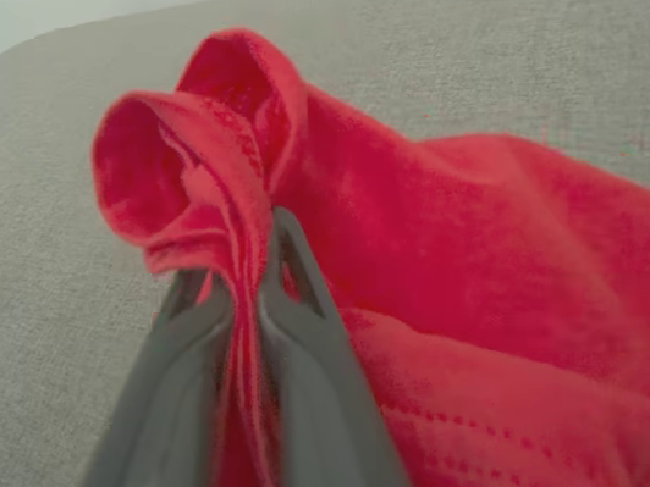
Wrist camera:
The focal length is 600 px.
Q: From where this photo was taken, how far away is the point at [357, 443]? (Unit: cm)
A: The camera sees the point at [357, 443] at a depth of 6.5 cm.
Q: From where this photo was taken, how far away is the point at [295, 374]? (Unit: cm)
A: The camera sees the point at [295, 374] at a depth of 7.4 cm.
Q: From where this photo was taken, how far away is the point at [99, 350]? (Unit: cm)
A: The camera sees the point at [99, 350] at a depth of 24.0 cm.
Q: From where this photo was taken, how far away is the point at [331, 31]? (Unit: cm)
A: The camera sees the point at [331, 31] at a depth of 34.7 cm.
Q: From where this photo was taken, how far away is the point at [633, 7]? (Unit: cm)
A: The camera sees the point at [633, 7] at a depth of 26.6 cm.
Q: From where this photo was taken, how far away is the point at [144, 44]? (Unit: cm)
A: The camera sees the point at [144, 44] at a depth of 46.1 cm.
